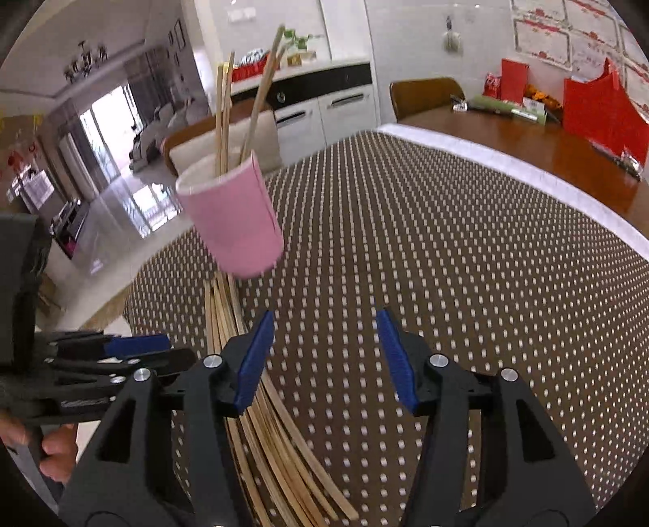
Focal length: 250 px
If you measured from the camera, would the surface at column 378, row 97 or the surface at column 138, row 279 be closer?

The surface at column 138, row 279

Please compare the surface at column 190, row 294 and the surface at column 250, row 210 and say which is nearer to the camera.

The surface at column 250, row 210

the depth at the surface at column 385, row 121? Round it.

~1.42 m

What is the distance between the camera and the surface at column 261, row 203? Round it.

~0.22 m

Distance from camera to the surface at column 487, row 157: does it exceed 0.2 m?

Yes

